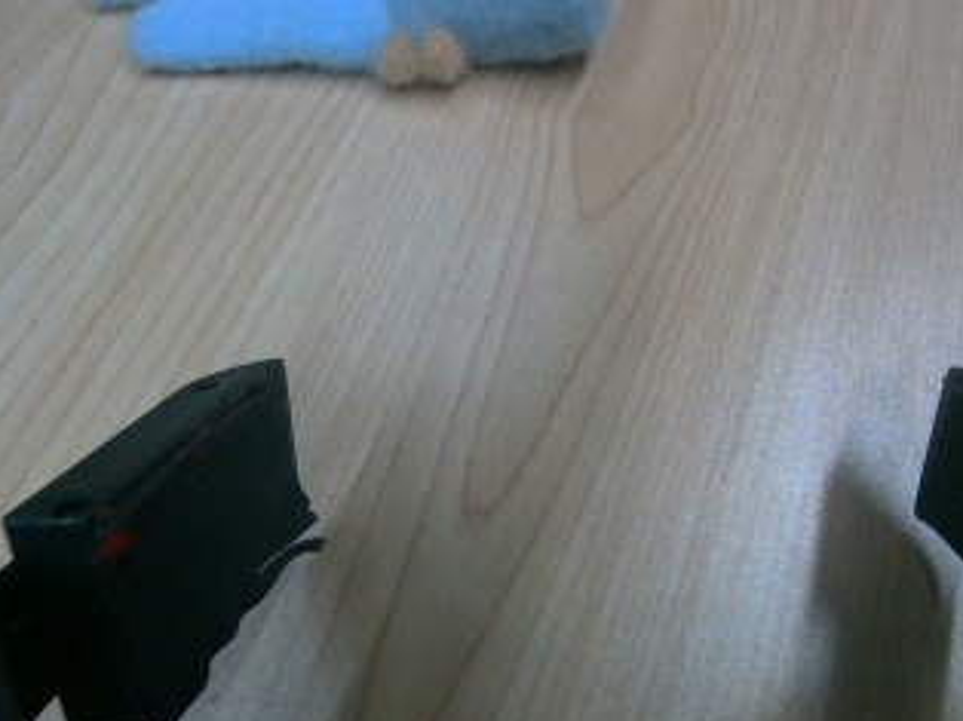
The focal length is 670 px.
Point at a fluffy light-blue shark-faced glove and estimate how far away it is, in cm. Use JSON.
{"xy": [403, 38], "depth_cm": 13.5}
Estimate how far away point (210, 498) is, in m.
0.071
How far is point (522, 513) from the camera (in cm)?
10.3
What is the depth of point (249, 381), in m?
0.081
